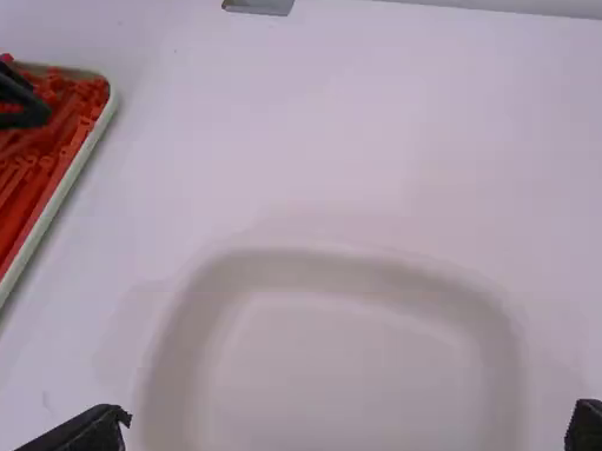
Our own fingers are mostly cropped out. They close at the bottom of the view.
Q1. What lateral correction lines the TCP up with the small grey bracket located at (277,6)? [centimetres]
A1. 6.6 cm to the left.

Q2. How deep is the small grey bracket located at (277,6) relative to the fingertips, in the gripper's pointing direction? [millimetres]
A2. 416 mm.

